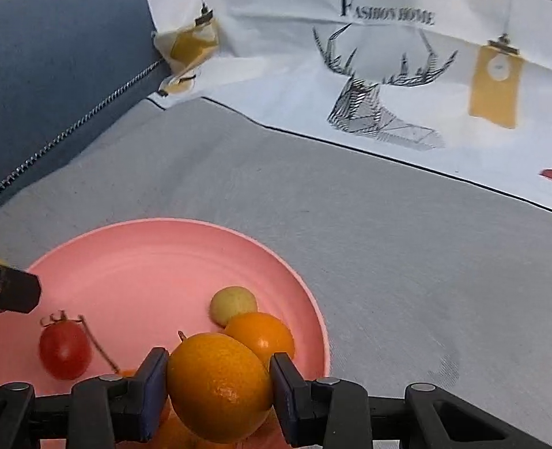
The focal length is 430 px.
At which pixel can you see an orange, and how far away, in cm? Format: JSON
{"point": [220, 387], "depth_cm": 11.5}
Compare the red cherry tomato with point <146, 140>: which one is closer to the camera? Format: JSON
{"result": "red cherry tomato"}
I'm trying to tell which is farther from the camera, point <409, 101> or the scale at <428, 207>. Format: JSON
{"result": null}
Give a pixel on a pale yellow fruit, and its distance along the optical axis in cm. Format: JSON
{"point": [234, 304], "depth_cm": 24.1}
